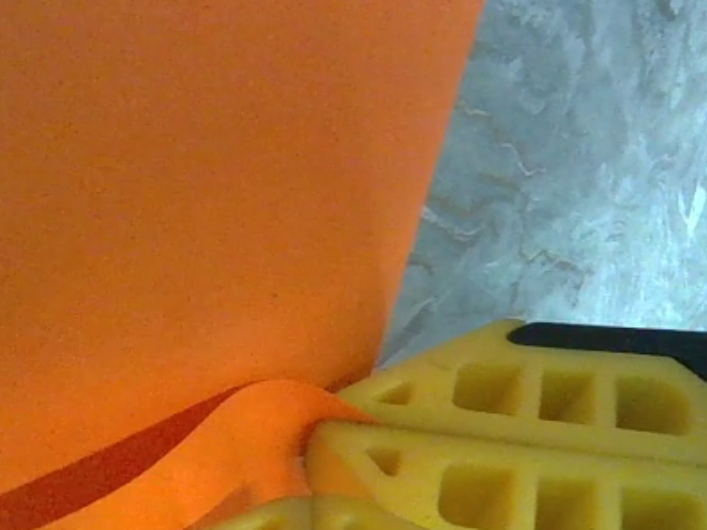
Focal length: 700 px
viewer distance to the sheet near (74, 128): 6.6 centimeters
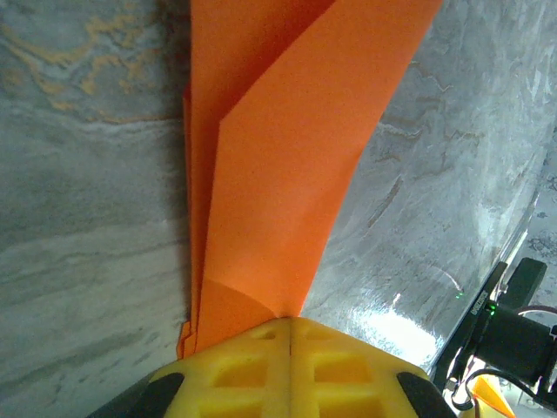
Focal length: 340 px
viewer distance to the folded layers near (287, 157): 7.0 centimeters
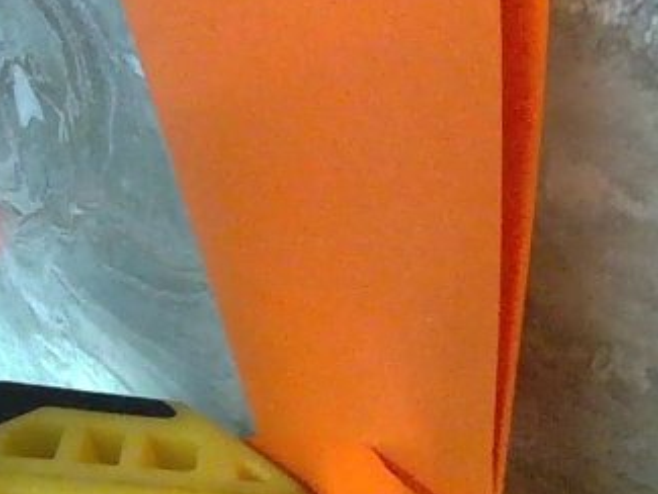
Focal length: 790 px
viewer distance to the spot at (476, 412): 10.3 centimeters
